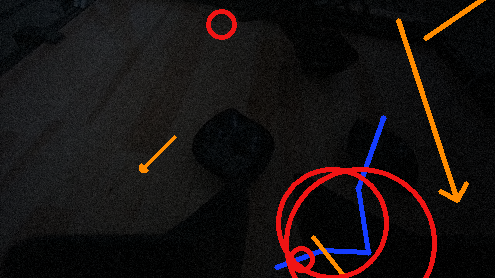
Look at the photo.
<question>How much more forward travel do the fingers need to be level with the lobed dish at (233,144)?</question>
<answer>173 mm</answer>
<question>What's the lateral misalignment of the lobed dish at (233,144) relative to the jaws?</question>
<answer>Left: 26 mm</answer>
